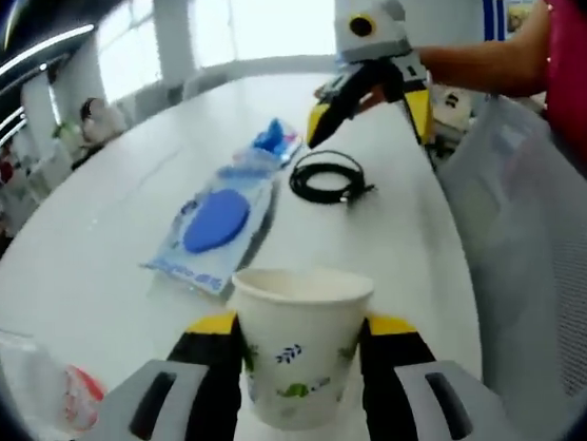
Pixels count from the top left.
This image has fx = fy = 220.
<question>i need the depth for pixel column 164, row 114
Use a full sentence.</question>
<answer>Judging by eye, pixel column 164, row 114 is 92.2 centimetres from the camera.</answer>
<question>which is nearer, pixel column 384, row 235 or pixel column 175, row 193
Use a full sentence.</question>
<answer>Between pixel column 384, row 235 and pixel column 175, row 193, the one more in the foreground is pixel column 384, row 235.</answer>
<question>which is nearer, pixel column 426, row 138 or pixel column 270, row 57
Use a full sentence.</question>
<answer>The nearer to the camera, of pixel column 426, row 138 and pixel column 270, row 57, is pixel column 426, row 138.</answer>
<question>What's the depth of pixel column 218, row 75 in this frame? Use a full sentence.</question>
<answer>Pixel column 218, row 75 has a depth from the camera of 220.4 centimetres.</answer>
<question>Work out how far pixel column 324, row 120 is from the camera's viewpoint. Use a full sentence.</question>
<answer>Pixel column 324, row 120 is at a depth of 18.6 centimetres.</answer>
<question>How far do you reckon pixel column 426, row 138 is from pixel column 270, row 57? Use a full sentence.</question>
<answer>The estimated distance from pixel column 270, row 57 to pixel column 426, row 138 is 255.0 centimetres.</answer>
